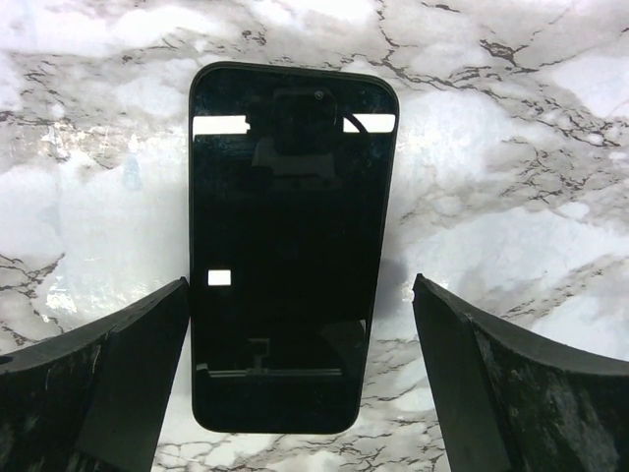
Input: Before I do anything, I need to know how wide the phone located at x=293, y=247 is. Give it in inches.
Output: 2.8 in
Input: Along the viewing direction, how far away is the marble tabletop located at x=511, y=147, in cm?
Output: 15.0 cm
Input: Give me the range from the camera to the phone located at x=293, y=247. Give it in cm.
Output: 14.3 cm
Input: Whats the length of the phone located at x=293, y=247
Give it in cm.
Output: 14.7 cm
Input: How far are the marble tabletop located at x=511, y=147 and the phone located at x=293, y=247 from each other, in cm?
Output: 9.3 cm
